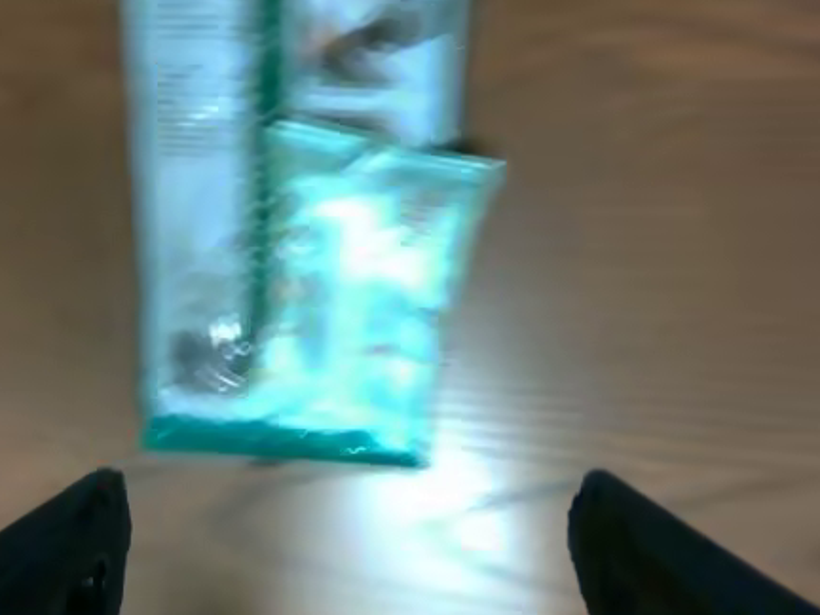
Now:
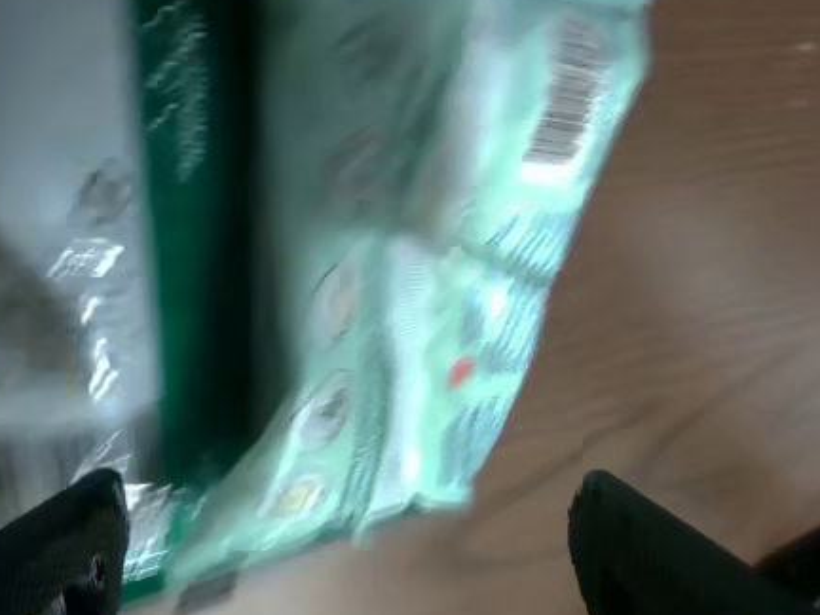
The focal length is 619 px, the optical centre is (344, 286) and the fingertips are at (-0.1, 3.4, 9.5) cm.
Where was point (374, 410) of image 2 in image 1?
[325, 352]
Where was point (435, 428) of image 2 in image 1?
[366, 377]
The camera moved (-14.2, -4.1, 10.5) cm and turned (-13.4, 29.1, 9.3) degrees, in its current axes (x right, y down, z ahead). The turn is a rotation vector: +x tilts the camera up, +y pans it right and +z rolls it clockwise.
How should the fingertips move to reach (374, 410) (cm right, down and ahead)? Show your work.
Same point in image 1: (325, 352)
Lens distortion: small
With the camera's turn undone = (325, 352) rotated by (13.4, -29.1, -9.3) degrees = (-26, 234)
Parallax in x = -26 − 374 = -400 px
Pixels from centre = -26 − 344 = -370 px
Depth = (focal length × move right − pixels from centre × move ahead) ÷ parallax = (619 × (-14.2) − (-370) × 10.5) ÷ (-400) = (-8789.8 − (-3885)) ÷ (-400) = -4904.8 ÷ (-400) = 12.3 cm
Right of the camera = (x − centre x) × depth ÷ focal length = (374 − 344) × 12.3 ÷ 619 = 0.6 cm
Down from the camera = (y − centre y) × depth ÷ focal length = (410 − 286) × 12.3 ÷ 619 = 2.5 cm
Offset = (right, down, depth) − fingertips = (0.6, 2.5, 12.3) − (-0.1, 3.4, 9.5) = (0.7, -0.9, 2.8) cm
Between the fingers? no
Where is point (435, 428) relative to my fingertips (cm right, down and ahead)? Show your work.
Same point in image 1: (366, 377)
Lens distortion: small
With the camera's turn undone = (366, 377) rotated by (13.4, -29.1, -9.3) degrees = (33, 254)
Parallax in x = 33 − 435 = -402 px
Pixels from centre = 33 − 344 = -311 px
Depth = (focal length × move right − pixels from centre × move ahead) ÷ parallax = (619 × (-14.2) − (-311) × 10.5) ÷ (-402) = (-8789.8 − (-3265.5)) ÷ (-402) = -5524.3 ÷ (-402) = 13.7 cm
Right of the camera = (x − centre x) × depth ÷ focal length = (435 − 344) × 13.7 ÷ 619 = 2.0 cm
Down from the camera = (y − centre y) × depth ÷ focal length = (428 − 286) × 13.7 ÷ 619 = 3.1 cm
Offset = (right, down, depth) − fingertips = (2.0, 3.1, 13.7) − (-0.1, 3.4, 9.5) = (2.1, -0.3, 4.2) cm
Between the fingers? no
